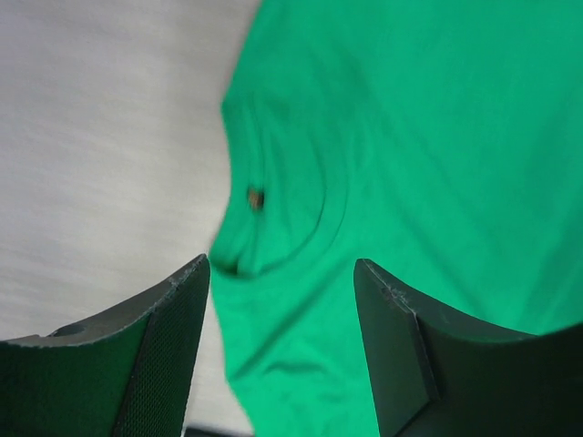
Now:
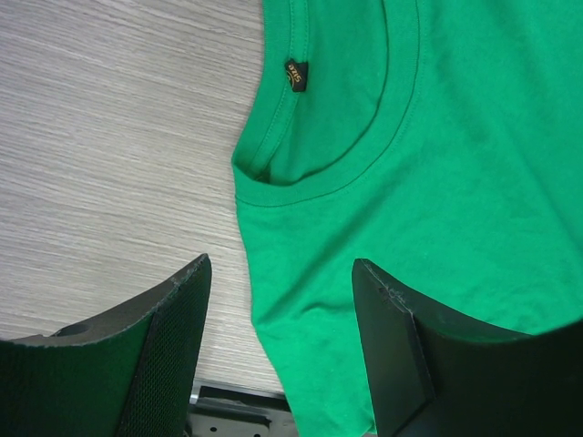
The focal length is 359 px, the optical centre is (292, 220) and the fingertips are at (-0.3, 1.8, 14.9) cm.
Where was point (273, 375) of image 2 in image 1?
[244, 420]
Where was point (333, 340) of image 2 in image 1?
[293, 394]
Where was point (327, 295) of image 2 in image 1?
[286, 358]
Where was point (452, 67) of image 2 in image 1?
[375, 190]
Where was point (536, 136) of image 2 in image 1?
[445, 242]
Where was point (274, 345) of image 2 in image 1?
[244, 397]
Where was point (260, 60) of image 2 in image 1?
[228, 190]
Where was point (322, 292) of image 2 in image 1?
[281, 356]
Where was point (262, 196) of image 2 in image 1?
[232, 286]
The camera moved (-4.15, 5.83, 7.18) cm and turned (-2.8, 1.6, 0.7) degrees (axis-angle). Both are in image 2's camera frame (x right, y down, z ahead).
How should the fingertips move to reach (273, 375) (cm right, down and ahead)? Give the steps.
In image 1: (244, 420)
Lens distortion: small
Corrected for the turn = (244, 420) rotated by (2.8, -1.6, -0.7) degrees = (237, 399)
Disparity in x = 237 - 273 = -36 px
Pixels from centre = 237 - 292 = -55 px
Depth = (focal length * move right - pixels from centre * move ahead) / disparity = (359 * (-4.15) - (-55) * 7.18) / (-36) = (-1489.85 - (-394.9)) / (-36) = -1094.95 / (-36) = 30.4 cm
Right of the camera = (x - centre x) * depth / focal length = (273 - 292) * 30.4 / 359 = -1.6 cm
Down from the camera = (y - centre y) * depth / focal length = (375 - 220) * 30.4 / 359 = 13.1 cm
From the fingertips = (right, down, depth) - fingertips = (-1.6, 13.1, 30.4) - (-0.3, 1.8, 14.9) = (-1.3, 11.3, 15.5) cm
Would closing now pinch that exact spot? no
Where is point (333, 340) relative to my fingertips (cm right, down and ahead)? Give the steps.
In image 1: (293, 394)
Lens distortion: small
Corrected for the turn = (293, 394) rotated by (2.8, -1.6, -0.7) degrees = (285, 373)
Disparity in x = 285 - 333 = -48 px
Pixels from centre = 285 - 292 = -7 px
Depth = (focal length * move right - pixels from centre * move ahead) / disparity = (359 * (-4.15) - (-7) * 7.18) / (-48) = (-1489.85 - (-50.26)) / (-48) = -1439.59 / (-48) = 30.0 cm
Right of the camera = (x - centre x) * depth / focal length = (333 - 292) * 30.0 / 359 = 3.4 cm
Down from the camera = (y - centre y) * depth / focal length = (340 - 220) * 30.0 / 359 = 10.0 cm
From the fingertips = (right, down, depth) - fingertips = (3.4, 10.0, 30.0) - (-0.3, 1.8, 14.9) = (3.7, 8.2, 15.1) cm
Would closing now pinch that exact spot? no
